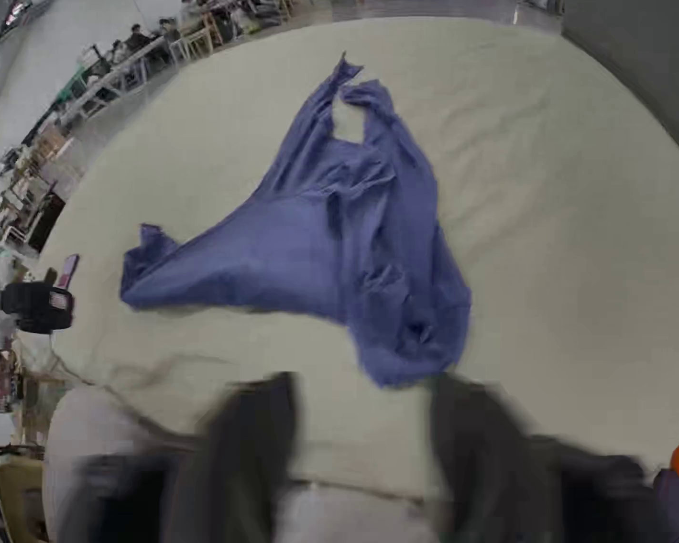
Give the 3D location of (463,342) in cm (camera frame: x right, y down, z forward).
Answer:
(11.8, 7.0, 24.0)

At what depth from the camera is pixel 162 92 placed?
89.0cm

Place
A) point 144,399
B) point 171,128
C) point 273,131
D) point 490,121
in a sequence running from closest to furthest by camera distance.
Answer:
point 144,399 < point 490,121 < point 273,131 < point 171,128

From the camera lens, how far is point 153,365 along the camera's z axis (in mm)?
298

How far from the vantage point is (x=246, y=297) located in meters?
0.311

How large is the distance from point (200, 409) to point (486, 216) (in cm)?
40.8

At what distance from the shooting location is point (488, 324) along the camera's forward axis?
0.241 meters

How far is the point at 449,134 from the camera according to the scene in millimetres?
371

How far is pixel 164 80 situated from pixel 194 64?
3.498 m

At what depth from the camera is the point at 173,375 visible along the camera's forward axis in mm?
287

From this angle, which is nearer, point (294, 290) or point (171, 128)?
point (294, 290)

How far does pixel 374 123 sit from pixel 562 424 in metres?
0.495

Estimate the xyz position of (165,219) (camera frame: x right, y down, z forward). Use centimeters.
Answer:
(-31.6, -8.9, 42.4)

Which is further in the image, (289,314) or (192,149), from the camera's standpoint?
(192,149)

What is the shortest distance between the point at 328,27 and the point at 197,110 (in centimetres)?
71.1

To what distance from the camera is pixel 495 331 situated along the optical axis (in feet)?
0.773

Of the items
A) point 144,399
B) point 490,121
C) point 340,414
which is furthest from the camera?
point 490,121

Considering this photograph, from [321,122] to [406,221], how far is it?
259mm

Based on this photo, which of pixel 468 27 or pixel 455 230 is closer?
pixel 455 230

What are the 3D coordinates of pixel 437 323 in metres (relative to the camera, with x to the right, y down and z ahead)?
(0.096, 0.052, 0.253)

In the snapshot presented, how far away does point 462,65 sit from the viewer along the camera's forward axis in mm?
482

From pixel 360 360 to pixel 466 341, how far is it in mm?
105

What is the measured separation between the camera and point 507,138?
34.5 cm
